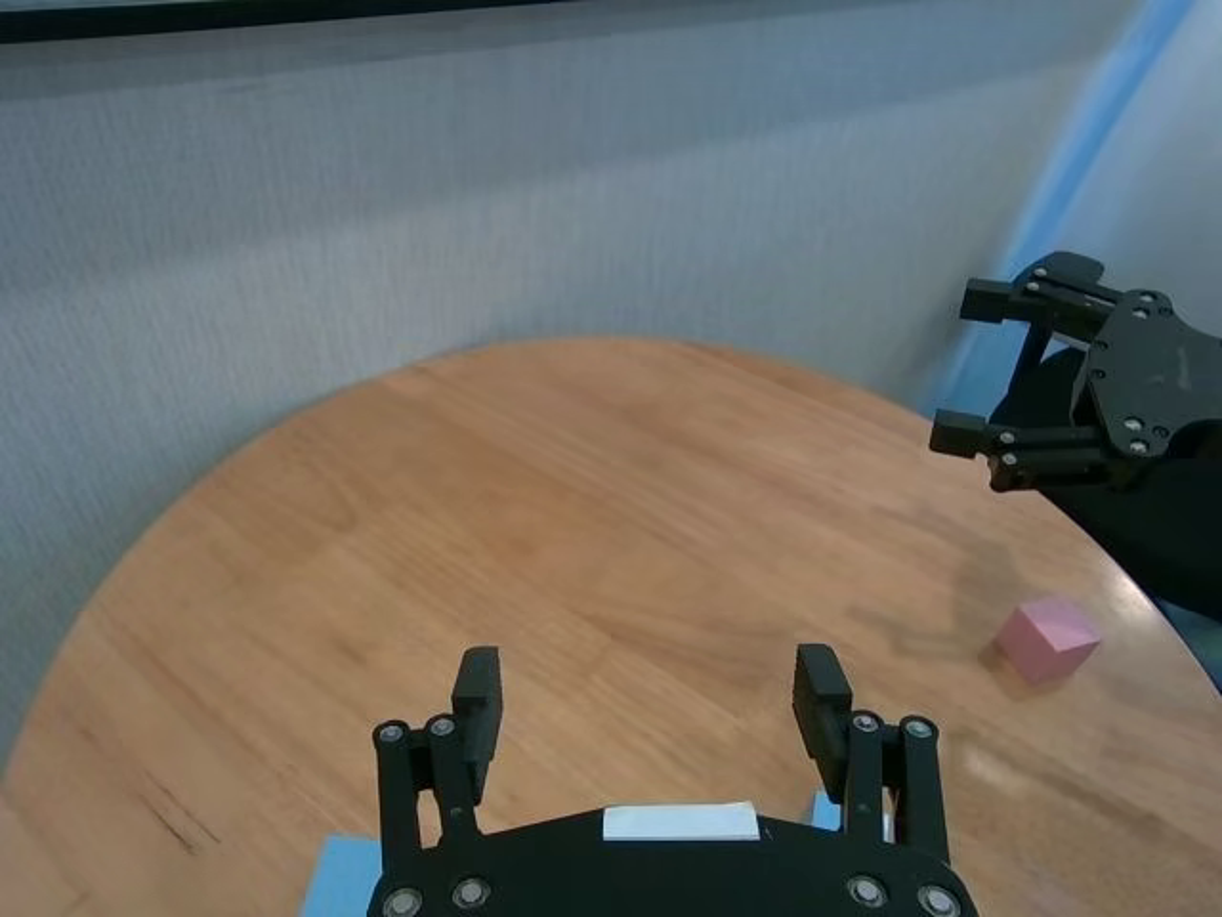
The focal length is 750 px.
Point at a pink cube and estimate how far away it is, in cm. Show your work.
Position in the image: (1045, 639)
Edge pixels: (1016, 608), (1076, 667)
Span in pixels = √((1076 - 1016)² + (667 - 608)²) = 84 px
Real span ≈ 4.1 cm
Distance from the camera = focal length × real span / span in pixels = 750 × 4.1 / 84 = 36.6 cm
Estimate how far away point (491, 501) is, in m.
0.462
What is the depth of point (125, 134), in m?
0.367
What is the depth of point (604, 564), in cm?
43.0
